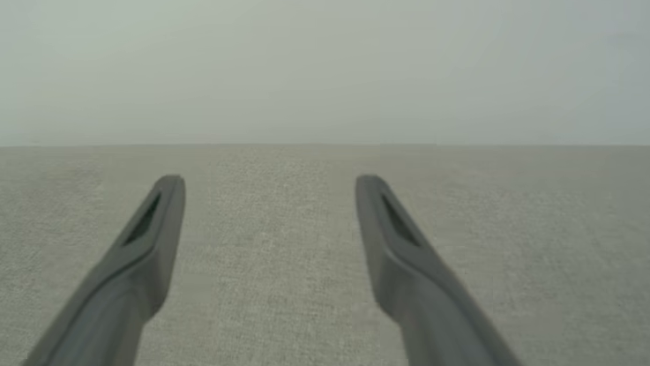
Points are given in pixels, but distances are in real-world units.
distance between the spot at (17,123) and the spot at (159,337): 70.2 cm
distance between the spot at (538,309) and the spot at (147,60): 60.1 cm
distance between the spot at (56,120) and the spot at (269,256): 62.0 cm
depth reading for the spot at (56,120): 71.0 cm
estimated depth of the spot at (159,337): 24.7 cm
